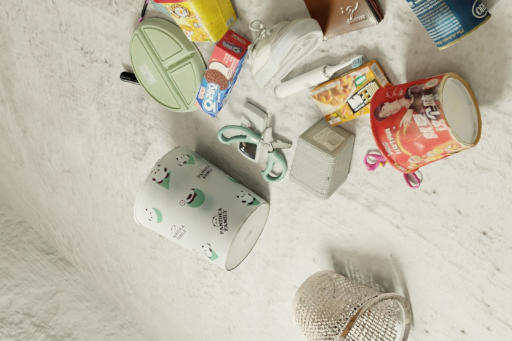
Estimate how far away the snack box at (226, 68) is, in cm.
112.7
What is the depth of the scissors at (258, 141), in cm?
121.0
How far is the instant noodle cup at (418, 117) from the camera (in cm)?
81.1
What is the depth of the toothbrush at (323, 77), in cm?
98.3
